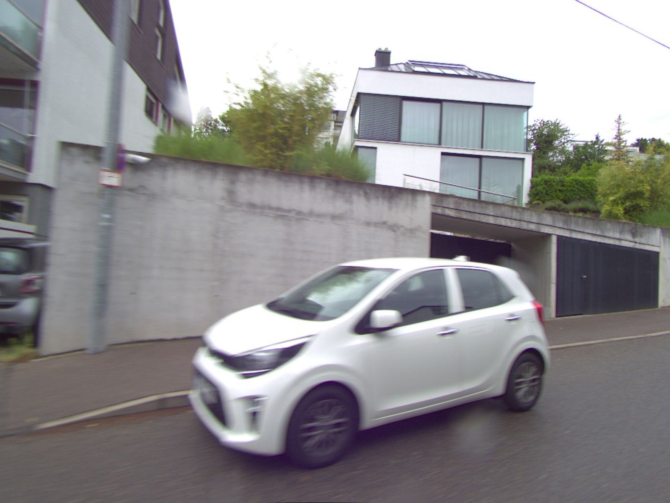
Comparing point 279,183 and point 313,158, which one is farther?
point 313,158

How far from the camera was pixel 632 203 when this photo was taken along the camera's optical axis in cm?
1767

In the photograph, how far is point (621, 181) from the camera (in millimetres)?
17976

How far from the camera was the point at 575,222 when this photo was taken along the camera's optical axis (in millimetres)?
12424

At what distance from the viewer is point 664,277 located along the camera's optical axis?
1490 centimetres

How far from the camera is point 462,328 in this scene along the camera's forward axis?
12.3 feet

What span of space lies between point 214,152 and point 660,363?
8.18 m

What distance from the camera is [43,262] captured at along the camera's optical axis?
5603mm

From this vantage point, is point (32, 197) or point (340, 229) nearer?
point (340, 229)

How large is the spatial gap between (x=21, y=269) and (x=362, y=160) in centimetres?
674

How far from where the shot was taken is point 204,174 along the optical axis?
665cm

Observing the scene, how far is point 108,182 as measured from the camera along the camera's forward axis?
217 inches

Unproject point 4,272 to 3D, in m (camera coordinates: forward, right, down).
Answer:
(5.62, -4.65, 0.28)

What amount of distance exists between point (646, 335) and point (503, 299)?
713 centimetres

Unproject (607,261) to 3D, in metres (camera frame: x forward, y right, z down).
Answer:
(13.21, 8.48, 0.31)

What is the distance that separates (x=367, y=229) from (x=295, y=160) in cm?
217

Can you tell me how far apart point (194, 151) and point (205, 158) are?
9.2 inches

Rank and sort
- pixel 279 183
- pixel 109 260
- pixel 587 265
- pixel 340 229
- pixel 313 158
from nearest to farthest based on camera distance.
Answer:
pixel 109 260
pixel 279 183
pixel 340 229
pixel 313 158
pixel 587 265

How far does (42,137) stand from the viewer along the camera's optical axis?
9.74 metres

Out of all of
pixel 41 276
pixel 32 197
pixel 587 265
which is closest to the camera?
pixel 41 276

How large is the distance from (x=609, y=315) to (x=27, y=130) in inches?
636

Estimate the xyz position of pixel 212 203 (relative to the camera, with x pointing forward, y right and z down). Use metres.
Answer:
(6.73, -2.03, -0.76)

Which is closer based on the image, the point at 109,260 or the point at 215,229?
the point at 109,260
